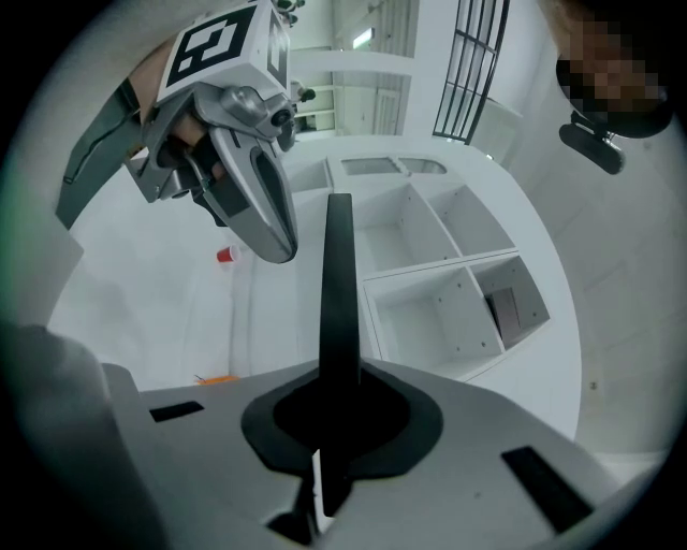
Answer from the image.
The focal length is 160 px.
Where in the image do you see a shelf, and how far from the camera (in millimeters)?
(440, 285), 523 mm
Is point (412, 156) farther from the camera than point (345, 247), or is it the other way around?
Point (412, 156)
